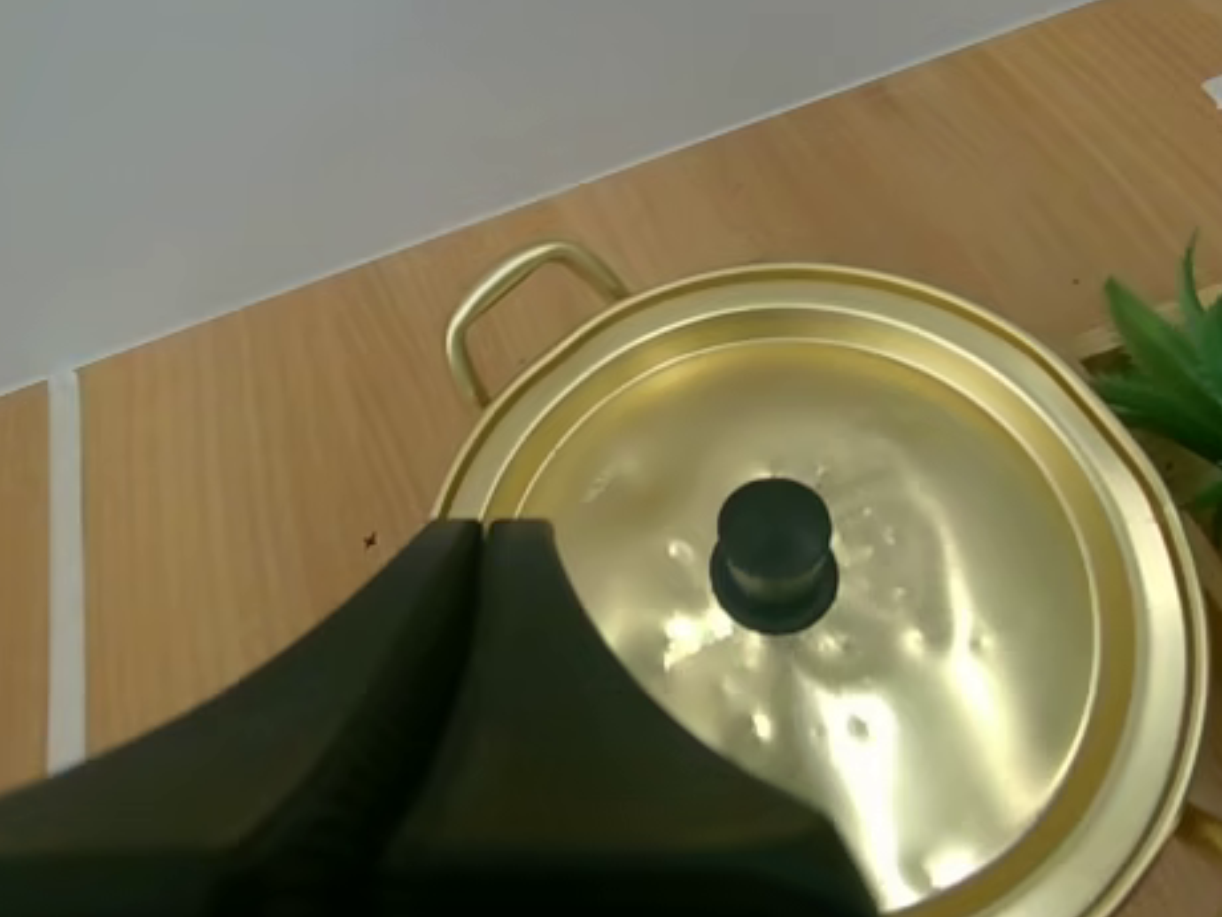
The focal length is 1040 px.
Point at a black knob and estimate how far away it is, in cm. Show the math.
Location: (774, 551)
Endpoints: (774, 479), (774, 633)
Span in pixels = 633 - 479 = 154 px
Actual span ~ 3.5 cm
Distance from the camera = focal length * actual span / span in pixels = 1040 * 3.5 / 154 = 23.6 cm
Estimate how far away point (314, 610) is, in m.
0.342
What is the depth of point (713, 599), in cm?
23.9
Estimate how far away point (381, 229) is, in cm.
40.5
